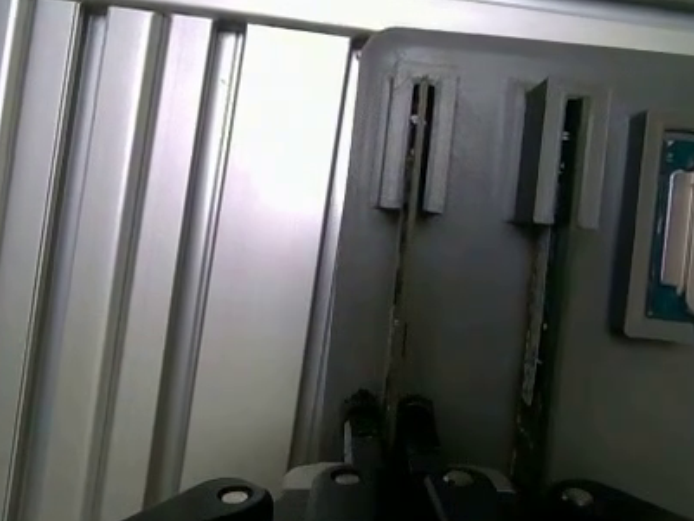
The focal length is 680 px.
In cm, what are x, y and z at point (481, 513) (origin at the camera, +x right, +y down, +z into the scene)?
(1.9, 3.6, 9.9)

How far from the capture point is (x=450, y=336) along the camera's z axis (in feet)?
0.61

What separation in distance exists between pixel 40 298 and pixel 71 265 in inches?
0.51

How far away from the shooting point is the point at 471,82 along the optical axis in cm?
18.2

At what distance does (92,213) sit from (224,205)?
1.47 inches

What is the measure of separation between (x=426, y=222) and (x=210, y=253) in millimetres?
61

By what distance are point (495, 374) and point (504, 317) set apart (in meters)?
0.01

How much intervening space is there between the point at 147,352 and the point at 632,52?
15.6cm

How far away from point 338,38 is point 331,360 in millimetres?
89

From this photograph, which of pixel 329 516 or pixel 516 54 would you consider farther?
pixel 516 54

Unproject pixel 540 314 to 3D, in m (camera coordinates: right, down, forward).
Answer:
(0.051, 0.014, 0.182)

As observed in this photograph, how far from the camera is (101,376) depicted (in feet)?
0.63

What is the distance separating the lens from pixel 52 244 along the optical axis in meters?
0.19

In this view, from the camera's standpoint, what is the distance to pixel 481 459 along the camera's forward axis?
0.19 metres

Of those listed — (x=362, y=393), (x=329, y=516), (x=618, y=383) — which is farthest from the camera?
(x=618, y=383)

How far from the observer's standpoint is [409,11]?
18.7 centimetres

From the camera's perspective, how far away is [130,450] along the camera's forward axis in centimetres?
19.4

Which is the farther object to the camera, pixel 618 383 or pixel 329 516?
pixel 618 383

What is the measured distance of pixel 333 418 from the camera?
189 millimetres

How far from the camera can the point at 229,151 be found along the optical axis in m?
0.19

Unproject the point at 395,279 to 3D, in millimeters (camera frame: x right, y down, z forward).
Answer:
(13, 5, 185)

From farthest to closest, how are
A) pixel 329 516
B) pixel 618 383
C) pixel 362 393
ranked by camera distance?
pixel 618 383
pixel 362 393
pixel 329 516
